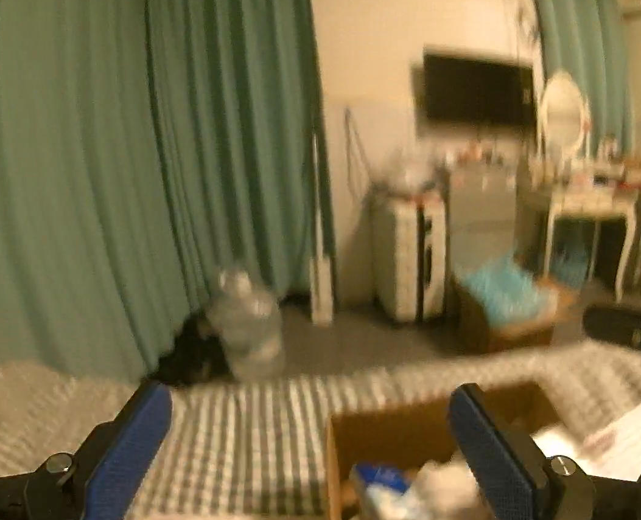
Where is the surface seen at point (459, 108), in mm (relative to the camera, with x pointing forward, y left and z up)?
(1853, -768, 840)

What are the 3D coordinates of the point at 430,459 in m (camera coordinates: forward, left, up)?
(0.327, -0.112, -0.197)

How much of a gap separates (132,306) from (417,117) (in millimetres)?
1700

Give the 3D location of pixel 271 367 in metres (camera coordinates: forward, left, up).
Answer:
(1.553, 0.210, -0.460)

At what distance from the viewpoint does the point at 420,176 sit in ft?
5.548

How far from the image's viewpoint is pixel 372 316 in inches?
79.06

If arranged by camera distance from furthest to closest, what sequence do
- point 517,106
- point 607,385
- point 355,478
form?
point 517,106 → point 607,385 → point 355,478

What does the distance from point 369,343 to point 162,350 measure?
995mm

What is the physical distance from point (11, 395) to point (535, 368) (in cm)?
79.6

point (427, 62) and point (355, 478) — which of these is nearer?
point (355, 478)

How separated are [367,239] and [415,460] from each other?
1813 millimetres

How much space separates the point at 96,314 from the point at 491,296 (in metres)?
1.511

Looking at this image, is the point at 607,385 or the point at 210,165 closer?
the point at 607,385

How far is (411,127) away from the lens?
75.48 inches

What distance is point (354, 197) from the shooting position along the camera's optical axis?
6.680 feet

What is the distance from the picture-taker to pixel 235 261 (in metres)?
2.141

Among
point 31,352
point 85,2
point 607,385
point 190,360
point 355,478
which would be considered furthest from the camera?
point 190,360

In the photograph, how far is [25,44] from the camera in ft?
2.317

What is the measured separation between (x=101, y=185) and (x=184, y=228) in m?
0.765

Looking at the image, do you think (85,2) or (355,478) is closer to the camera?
(355,478)

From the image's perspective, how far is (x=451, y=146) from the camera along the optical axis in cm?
195.1

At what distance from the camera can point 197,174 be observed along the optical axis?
6.428 ft

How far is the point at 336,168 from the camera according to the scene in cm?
199.0
